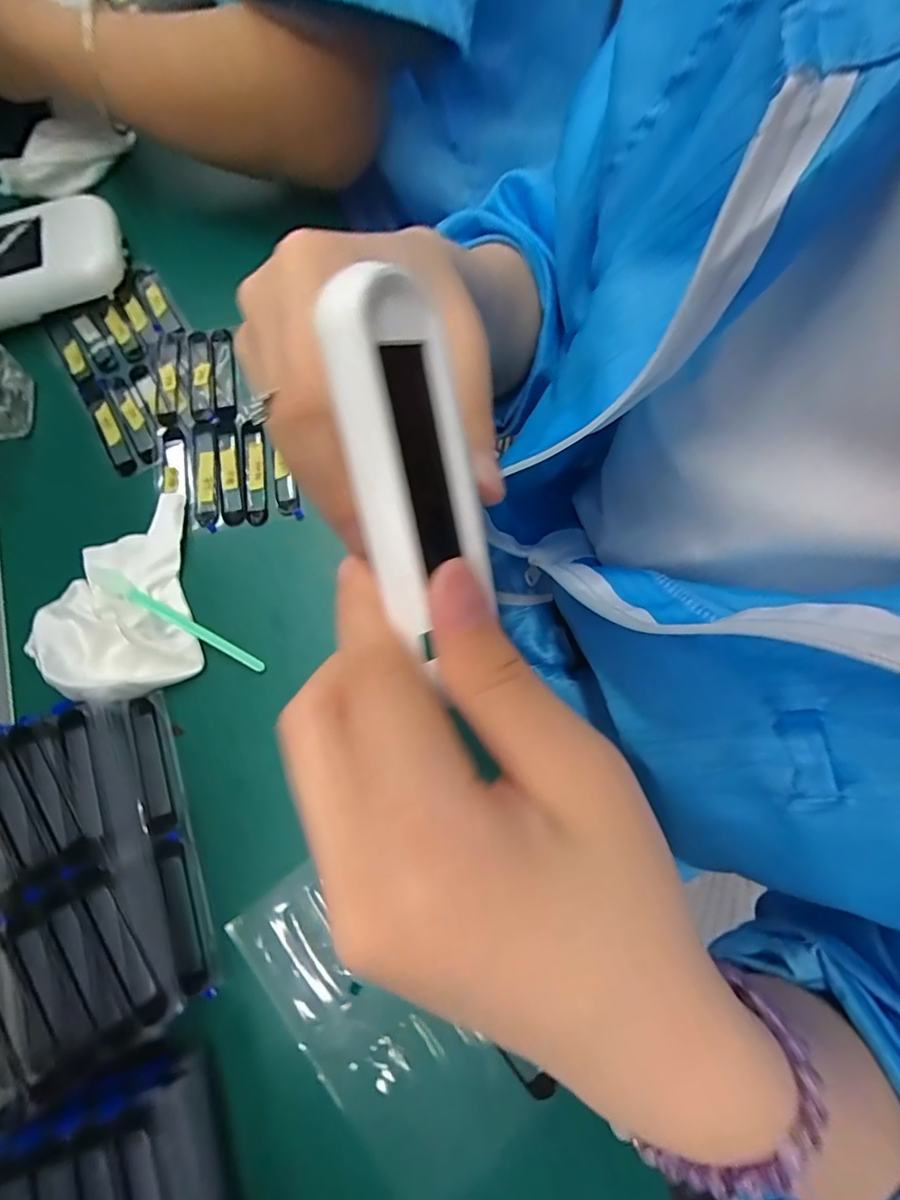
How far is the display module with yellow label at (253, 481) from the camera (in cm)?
33.4
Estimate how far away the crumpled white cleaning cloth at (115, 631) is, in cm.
30.5
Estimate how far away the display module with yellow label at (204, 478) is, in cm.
33.7
